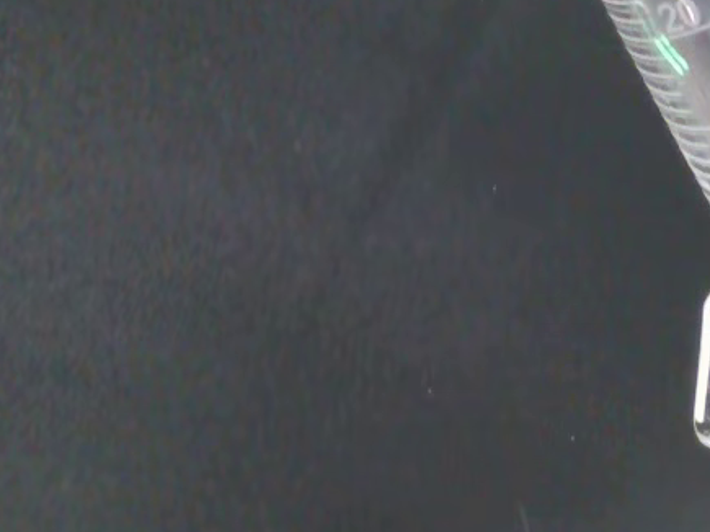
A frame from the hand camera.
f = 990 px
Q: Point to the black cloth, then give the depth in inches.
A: 216,332, 12.4 inches
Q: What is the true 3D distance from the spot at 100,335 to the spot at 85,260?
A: Around 1.0 inches.
